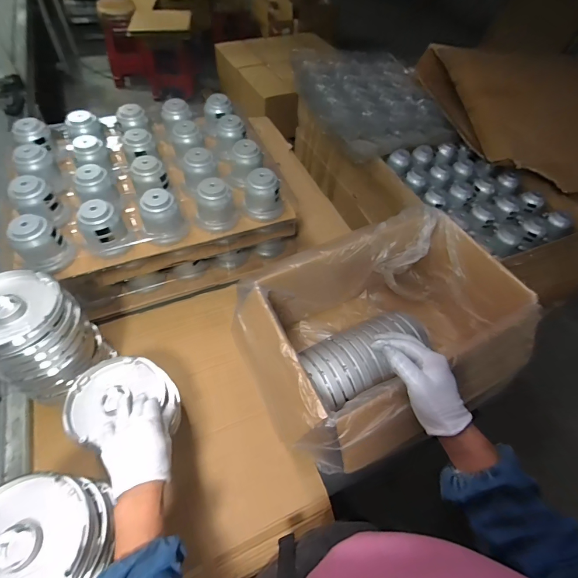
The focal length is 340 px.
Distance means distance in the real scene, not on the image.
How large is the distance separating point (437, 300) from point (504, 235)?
36.4cm

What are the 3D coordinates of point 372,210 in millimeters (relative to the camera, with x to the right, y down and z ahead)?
(307, -288, 1237)

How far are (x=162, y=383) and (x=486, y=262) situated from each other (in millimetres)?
632

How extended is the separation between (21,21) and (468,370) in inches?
97.78

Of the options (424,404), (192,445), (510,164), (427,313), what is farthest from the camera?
(510,164)

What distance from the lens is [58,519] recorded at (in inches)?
15.67

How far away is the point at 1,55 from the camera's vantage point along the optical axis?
125.0 centimetres

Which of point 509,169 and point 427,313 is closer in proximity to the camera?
point 427,313

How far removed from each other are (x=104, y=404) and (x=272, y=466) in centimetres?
30.8

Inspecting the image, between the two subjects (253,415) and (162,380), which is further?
(253,415)

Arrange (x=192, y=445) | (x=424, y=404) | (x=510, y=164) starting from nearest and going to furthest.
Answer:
(x=424, y=404), (x=192, y=445), (x=510, y=164)

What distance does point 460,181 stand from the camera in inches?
45.95

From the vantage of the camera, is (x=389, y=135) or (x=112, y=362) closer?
(x=112, y=362)

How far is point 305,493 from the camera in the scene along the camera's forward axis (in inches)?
23.16

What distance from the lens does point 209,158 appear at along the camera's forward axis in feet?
2.367

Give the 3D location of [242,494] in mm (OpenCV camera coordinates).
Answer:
(-82, 362, 596)

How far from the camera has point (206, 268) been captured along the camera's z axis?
835 millimetres

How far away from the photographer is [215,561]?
541 millimetres

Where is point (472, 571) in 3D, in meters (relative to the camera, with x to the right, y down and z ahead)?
(0.142, 0.220, 0.263)

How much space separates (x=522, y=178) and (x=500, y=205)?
13.4 cm

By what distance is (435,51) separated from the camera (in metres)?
1.142

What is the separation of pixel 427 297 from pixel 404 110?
77.2 cm

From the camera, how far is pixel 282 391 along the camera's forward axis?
0.506 meters
